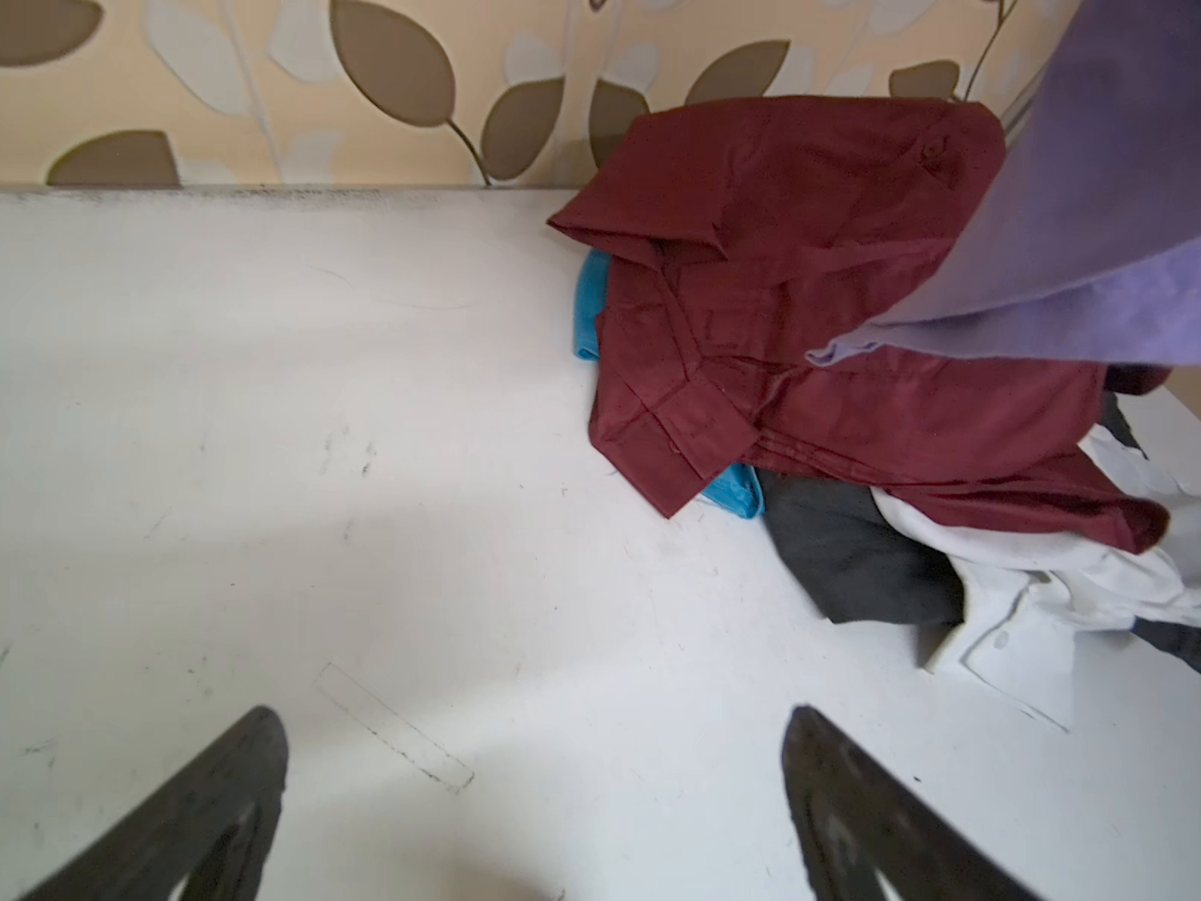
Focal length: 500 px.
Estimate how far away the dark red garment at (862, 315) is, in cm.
34.1
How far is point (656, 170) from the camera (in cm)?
38.6
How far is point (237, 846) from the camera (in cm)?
8.1
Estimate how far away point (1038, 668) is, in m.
0.306
